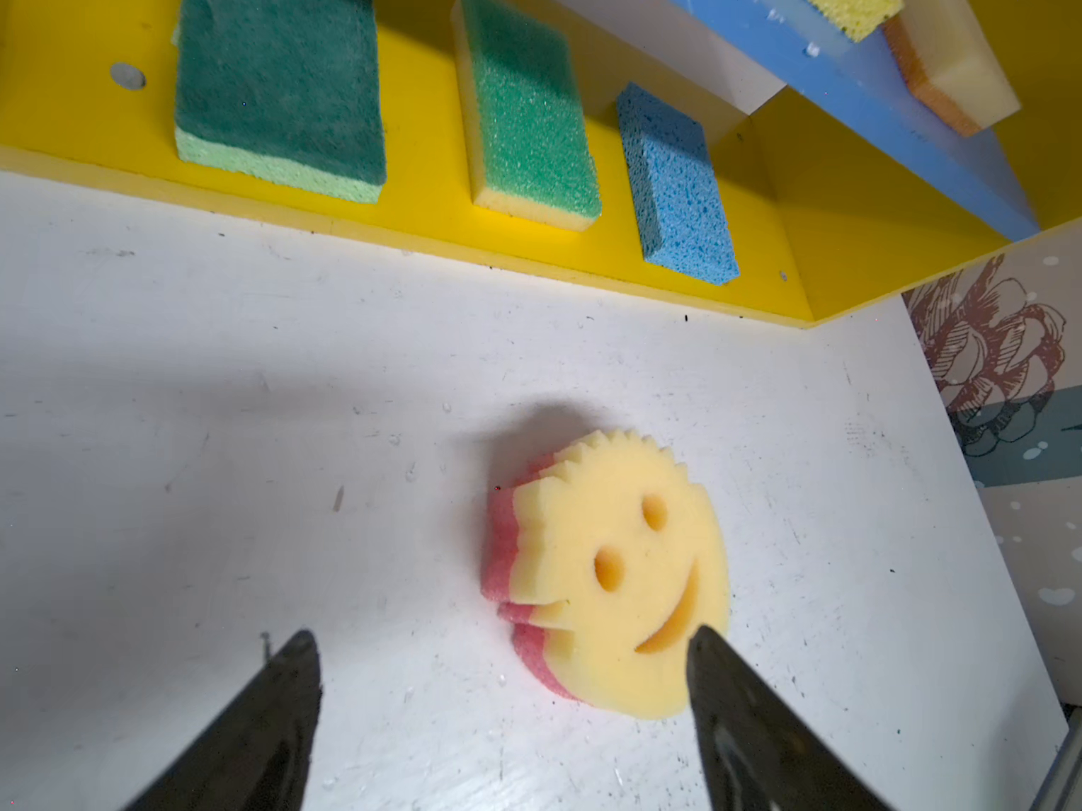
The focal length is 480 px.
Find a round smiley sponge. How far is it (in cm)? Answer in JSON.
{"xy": [605, 582], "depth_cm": 19.0}
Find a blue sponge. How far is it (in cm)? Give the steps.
Pixel: (681, 216)
Endpoints: (649, 93), (695, 277)
Size in the image = sqrt((695 - 649)^2 + (277 - 93)^2) = 190 px
True size ≈ 12.4 cm
Depth = focal length * true size / size in the image = 480 * 12.4 / 190 = 31.3 cm
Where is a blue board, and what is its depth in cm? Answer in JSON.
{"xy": [747, 4], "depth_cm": 12.9}
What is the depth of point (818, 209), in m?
0.39
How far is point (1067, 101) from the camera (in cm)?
28.6
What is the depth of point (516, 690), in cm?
18.9
